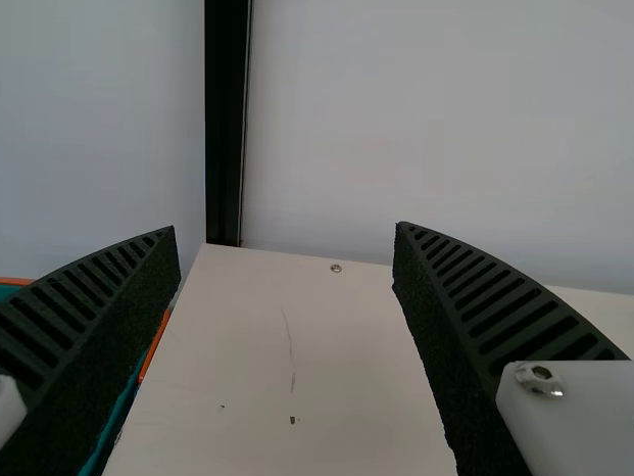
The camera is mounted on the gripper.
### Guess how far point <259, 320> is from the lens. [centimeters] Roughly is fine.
The camera is 41 centimeters from point <259, 320>.

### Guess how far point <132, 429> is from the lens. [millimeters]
Close to 304 millimeters.

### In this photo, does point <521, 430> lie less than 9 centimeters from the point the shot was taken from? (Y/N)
Y

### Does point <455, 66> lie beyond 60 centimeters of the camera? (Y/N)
N

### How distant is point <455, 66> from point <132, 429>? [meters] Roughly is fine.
Roughly 0.46 meters.

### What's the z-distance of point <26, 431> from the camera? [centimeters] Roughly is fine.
About 6 centimeters from the camera.

